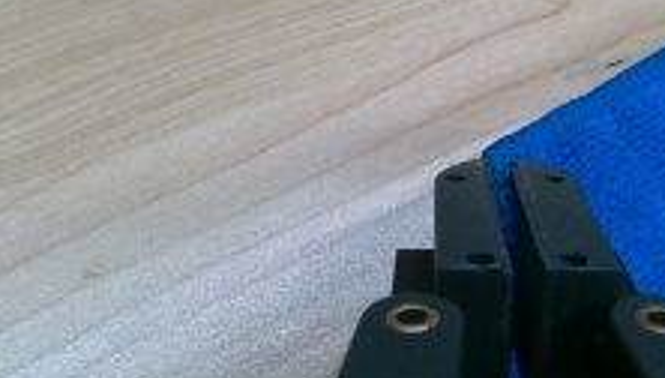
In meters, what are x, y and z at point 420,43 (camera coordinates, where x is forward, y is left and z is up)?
(0.146, -0.020, 0.033)

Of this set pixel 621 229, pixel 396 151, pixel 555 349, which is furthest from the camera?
pixel 396 151

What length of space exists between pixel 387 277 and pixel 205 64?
0.197 ft

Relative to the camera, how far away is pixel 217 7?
0.491 ft

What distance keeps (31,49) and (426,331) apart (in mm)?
109

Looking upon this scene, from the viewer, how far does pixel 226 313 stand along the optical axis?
0.113 m

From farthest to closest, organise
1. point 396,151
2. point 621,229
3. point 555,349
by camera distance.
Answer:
point 396,151 → point 621,229 → point 555,349

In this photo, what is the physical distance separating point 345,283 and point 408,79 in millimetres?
49

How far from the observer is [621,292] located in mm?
72

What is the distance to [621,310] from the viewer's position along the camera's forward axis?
0.068m

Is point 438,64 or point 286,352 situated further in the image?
point 438,64

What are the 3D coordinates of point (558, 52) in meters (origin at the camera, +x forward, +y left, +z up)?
(0.147, -0.053, 0.032)

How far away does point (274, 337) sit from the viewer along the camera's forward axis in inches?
4.37

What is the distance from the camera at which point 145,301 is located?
0.373ft

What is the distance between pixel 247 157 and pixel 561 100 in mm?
69

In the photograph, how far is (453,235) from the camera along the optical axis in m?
0.082

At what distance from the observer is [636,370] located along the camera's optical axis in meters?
0.061

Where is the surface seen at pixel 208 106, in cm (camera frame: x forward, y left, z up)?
(13.5, 2.4, 1.6)

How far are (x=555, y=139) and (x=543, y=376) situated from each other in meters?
0.060

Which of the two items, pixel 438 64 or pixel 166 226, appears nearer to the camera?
pixel 166 226

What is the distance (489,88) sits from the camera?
0.460 ft

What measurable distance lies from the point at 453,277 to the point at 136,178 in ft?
0.234

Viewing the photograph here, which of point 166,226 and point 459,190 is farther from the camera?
point 166,226
